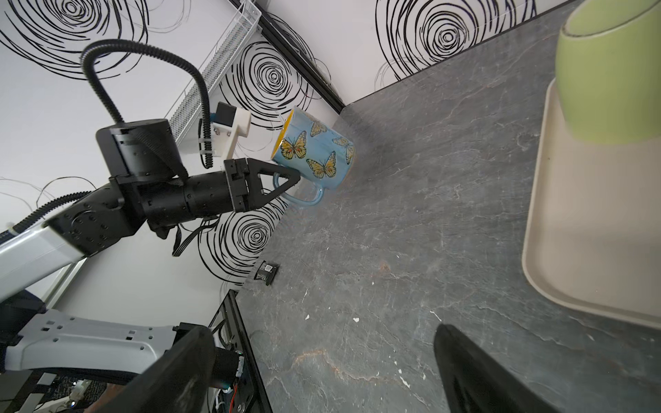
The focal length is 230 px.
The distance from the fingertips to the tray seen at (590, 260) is twenty-four centimetres.
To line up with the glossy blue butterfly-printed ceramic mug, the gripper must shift left.
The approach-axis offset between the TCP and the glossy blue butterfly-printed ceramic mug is twenty-seven centimetres.
